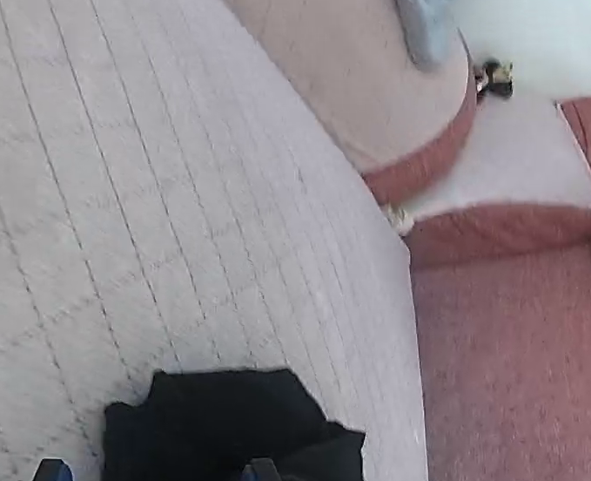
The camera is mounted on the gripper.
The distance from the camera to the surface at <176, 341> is 0.23 m.
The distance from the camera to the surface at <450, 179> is 0.80 m.
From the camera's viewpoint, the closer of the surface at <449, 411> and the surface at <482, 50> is the surface at <449, 411>.
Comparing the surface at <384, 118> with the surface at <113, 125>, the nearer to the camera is the surface at <113, 125>.
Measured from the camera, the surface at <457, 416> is 0.73 m away.
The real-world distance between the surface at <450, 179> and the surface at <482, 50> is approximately 0.28 m.
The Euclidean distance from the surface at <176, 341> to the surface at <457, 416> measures 0.61 m.
